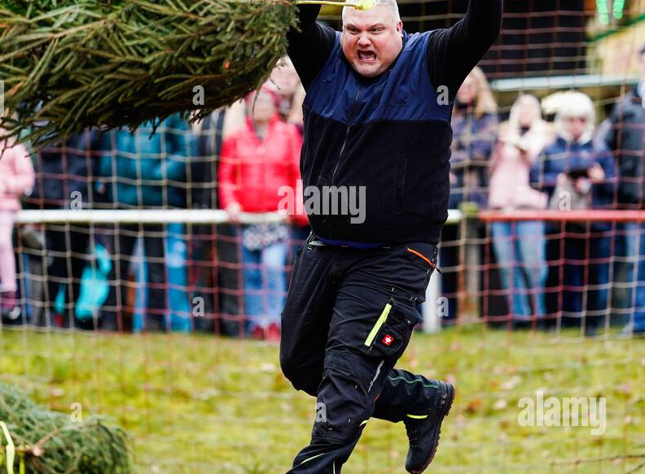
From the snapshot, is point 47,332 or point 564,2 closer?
point 47,332

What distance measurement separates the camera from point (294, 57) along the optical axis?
6224 mm

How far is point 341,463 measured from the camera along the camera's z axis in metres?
6.07

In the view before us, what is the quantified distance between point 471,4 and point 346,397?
1701 mm

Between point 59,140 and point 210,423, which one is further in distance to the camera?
point 210,423

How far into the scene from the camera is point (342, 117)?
19.9 ft

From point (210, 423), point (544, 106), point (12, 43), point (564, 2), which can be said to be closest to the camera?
point (12, 43)

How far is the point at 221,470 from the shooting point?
9.22 meters

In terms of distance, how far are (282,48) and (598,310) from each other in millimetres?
5856

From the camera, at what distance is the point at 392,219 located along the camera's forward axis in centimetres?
600

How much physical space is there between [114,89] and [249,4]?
2.06 ft

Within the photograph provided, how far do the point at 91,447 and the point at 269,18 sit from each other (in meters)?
2.89

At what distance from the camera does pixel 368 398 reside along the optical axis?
5991 mm

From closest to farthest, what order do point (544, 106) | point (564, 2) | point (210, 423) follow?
point (210, 423) → point (544, 106) → point (564, 2)

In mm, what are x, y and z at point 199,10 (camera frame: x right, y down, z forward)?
(-477, -884, 5587)

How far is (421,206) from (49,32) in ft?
5.54

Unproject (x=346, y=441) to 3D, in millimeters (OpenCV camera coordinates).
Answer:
(100, 856, 5983)

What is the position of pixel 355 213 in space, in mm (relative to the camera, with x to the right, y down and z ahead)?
(138, -99, 6004)

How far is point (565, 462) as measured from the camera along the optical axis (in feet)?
30.1

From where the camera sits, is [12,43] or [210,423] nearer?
[12,43]

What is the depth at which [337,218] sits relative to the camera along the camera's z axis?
237 inches

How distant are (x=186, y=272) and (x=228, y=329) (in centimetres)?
56

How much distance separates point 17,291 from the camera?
11.1 meters
